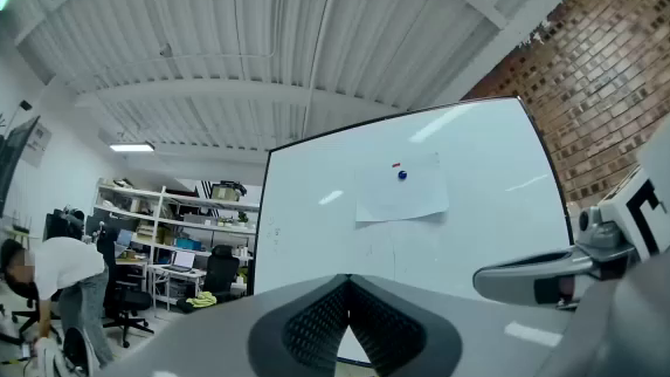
[INFO] the paper at 401,192 width, estimated: 177 millimetres.
[INFO] the paper at 401,192 long side: 285 millimetres.
